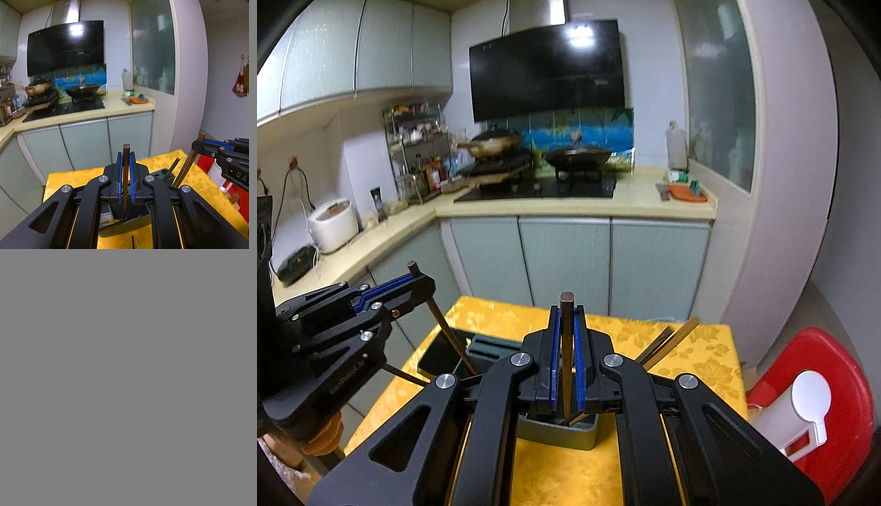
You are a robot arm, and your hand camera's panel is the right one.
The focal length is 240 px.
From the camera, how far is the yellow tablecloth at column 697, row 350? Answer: 0.386 meters
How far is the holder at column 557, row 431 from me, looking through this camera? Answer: 0.211 meters
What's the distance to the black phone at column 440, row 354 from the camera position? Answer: 0.255 meters
